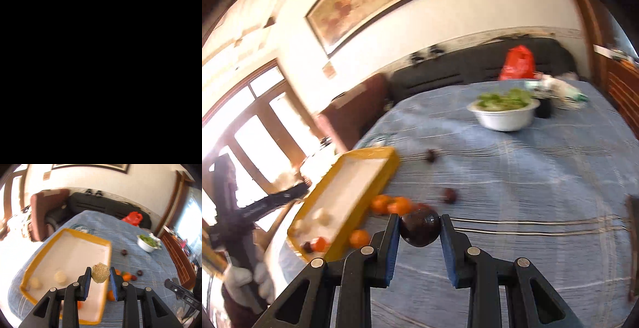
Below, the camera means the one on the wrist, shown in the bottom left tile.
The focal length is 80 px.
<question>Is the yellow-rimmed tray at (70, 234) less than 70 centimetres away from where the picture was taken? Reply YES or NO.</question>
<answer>YES</answer>
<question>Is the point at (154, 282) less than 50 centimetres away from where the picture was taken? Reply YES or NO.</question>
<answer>YES</answer>
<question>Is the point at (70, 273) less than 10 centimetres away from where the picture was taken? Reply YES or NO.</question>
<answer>NO</answer>
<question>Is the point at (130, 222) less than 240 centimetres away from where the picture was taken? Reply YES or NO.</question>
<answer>YES</answer>
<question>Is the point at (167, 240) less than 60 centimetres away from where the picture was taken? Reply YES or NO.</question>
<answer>NO</answer>
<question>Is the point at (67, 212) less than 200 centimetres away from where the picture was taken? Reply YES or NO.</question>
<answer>YES</answer>
